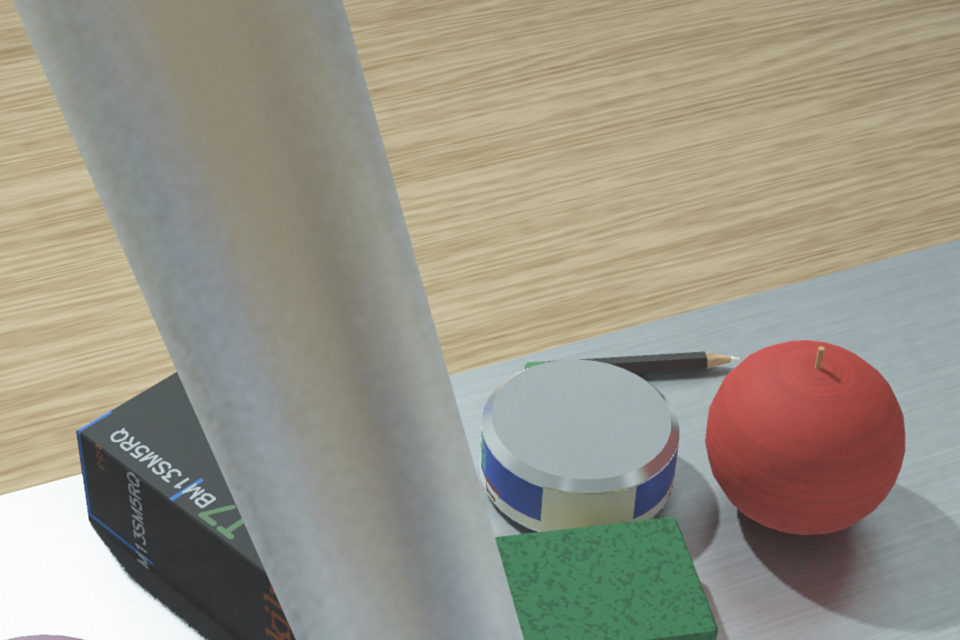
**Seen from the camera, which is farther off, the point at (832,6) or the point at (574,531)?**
The point at (832,6), I'd say.

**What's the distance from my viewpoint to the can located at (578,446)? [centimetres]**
About 78.6 centimetres from the camera.

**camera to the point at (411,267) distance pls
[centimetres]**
It's 34.9 centimetres away.

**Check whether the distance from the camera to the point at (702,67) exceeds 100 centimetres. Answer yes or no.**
Yes.

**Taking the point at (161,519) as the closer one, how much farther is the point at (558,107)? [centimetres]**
Estimated 170.6 centimetres.

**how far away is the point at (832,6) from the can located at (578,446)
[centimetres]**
~201.5 centimetres

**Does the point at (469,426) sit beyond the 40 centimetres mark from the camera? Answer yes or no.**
Yes.

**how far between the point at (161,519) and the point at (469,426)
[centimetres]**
Somewhere around 16.4 centimetres.

